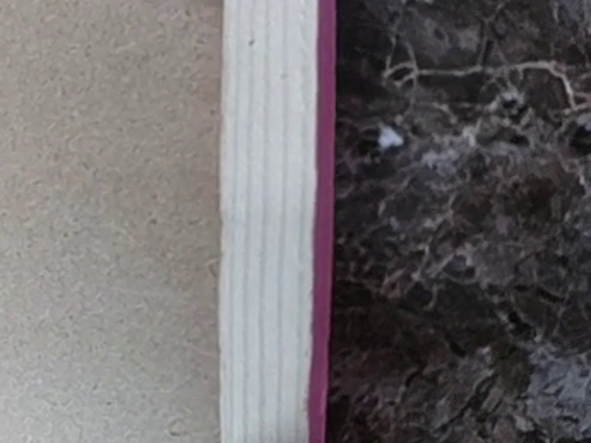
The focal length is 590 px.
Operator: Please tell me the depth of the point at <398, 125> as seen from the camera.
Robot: 9.9cm
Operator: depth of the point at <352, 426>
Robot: 10.3cm
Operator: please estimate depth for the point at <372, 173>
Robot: 10.1cm
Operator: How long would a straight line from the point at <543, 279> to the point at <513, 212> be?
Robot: 1.3cm
